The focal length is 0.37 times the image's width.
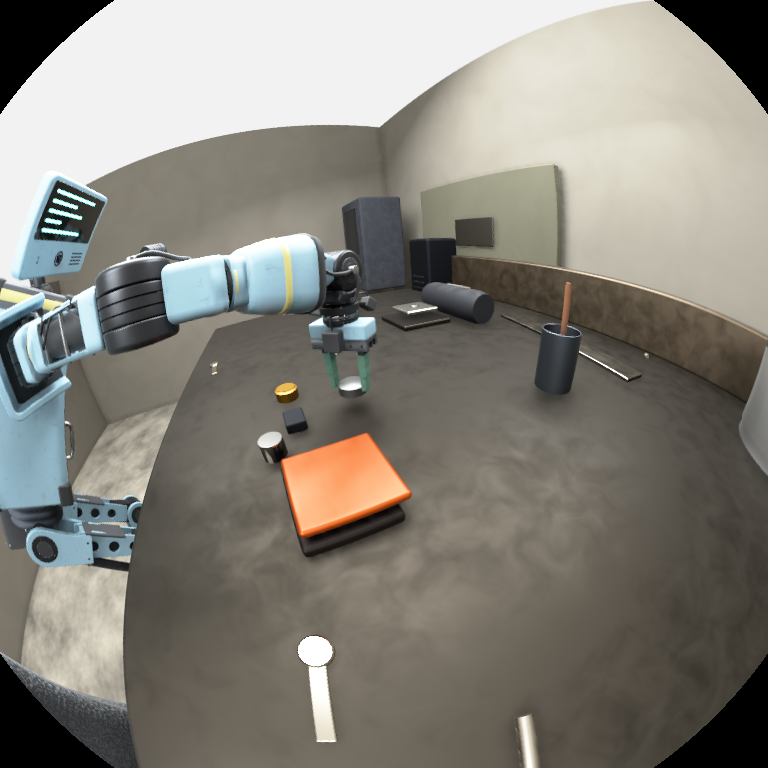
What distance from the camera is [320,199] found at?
2.165 m

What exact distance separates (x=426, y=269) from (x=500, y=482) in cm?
143.0

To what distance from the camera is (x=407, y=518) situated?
0.318 meters

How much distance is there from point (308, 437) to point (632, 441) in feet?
1.934

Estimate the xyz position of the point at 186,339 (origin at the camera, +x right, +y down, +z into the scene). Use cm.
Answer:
(-182.0, -41.0, 214.6)

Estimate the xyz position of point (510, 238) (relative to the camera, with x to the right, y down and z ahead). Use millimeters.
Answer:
(684, -787, 1285)

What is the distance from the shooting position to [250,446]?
0.462m

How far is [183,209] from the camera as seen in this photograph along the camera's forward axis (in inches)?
65.74

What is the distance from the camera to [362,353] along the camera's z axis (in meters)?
0.481

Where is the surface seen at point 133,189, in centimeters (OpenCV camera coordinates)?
(-218.7, -169.8, 133.6)

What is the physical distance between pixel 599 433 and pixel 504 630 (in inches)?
14.95

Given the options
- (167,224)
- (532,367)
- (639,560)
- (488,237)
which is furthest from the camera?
(167,224)

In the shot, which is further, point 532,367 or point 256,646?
point 532,367

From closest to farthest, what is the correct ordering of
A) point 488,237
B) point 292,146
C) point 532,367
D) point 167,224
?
point 532,367 < point 488,237 < point 167,224 < point 292,146

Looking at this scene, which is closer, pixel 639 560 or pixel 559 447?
pixel 639 560

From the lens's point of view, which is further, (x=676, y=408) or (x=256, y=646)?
(x=676, y=408)

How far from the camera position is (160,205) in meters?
1.546

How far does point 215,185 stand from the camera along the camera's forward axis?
5.601 feet

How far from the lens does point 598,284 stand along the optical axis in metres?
0.793

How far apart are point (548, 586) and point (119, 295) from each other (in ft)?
1.697

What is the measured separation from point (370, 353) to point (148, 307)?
0.631 meters

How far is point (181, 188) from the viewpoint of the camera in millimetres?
1572

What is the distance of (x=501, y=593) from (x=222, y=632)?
291mm
